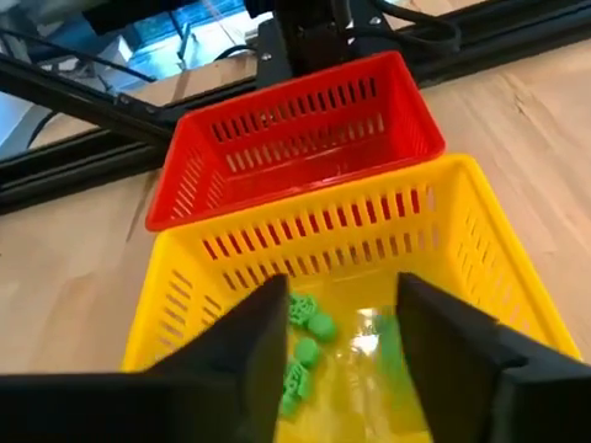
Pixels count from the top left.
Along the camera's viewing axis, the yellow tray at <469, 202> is 165 mm out.
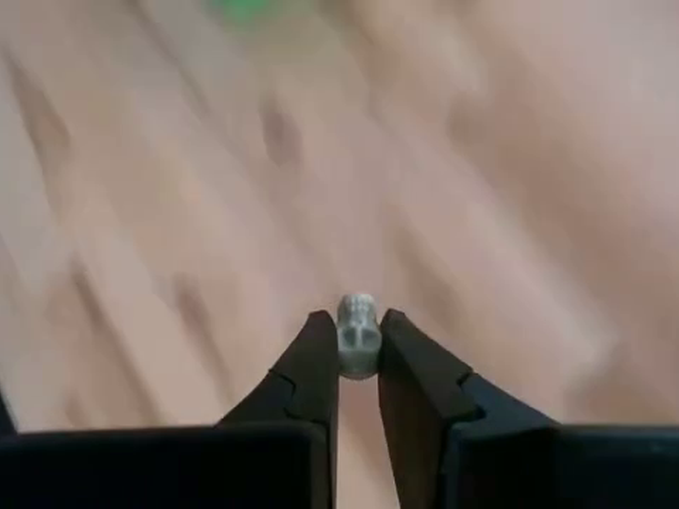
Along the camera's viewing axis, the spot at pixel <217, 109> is 279 mm out.
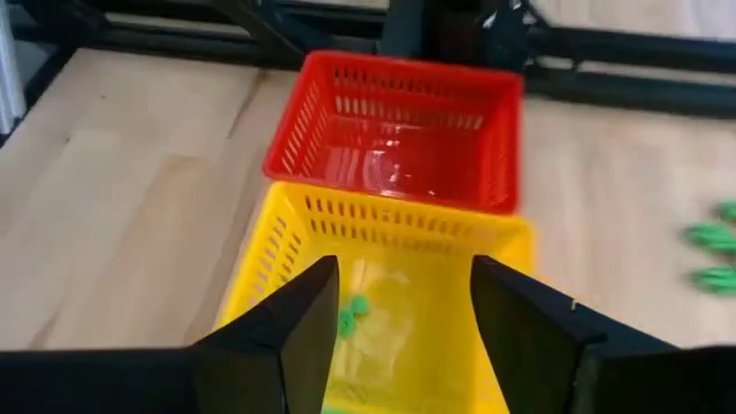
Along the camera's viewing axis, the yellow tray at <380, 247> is 256 mm out.
